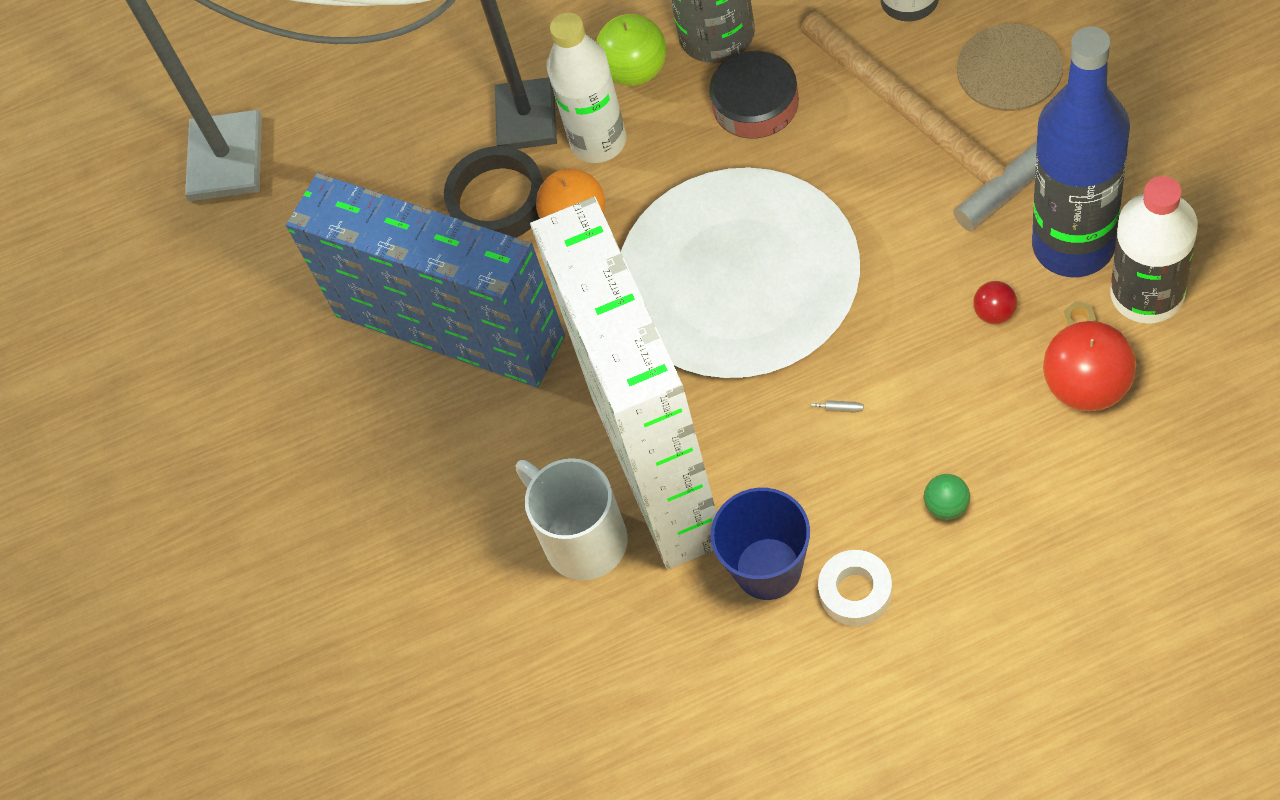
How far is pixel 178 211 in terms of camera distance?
6.688ft

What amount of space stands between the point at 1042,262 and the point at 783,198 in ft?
0.819

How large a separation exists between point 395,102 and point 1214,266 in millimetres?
819

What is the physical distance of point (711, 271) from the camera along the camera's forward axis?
1.913m

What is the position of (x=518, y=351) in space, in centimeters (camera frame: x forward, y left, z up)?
(182.8, 10.9, 4.4)

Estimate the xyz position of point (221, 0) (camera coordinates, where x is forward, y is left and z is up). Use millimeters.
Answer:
(2158, 444, 424)

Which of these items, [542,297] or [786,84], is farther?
[786,84]

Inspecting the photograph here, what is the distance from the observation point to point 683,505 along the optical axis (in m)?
1.688

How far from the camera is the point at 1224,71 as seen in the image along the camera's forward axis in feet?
6.359

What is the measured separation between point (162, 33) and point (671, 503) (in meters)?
0.660

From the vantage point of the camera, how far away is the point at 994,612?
1722mm

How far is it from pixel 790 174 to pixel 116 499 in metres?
0.706

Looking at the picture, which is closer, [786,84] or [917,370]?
[917,370]

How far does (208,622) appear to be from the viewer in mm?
1823

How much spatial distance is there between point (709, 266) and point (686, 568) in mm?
305

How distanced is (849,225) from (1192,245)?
0.320m

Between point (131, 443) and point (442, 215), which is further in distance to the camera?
point (131, 443)

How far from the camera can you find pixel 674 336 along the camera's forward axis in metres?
1.877

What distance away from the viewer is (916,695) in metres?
1.699

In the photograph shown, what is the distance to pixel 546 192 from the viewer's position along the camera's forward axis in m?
1.917

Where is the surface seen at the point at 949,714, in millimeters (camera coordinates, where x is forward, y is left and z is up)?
(1687, -257, -261)
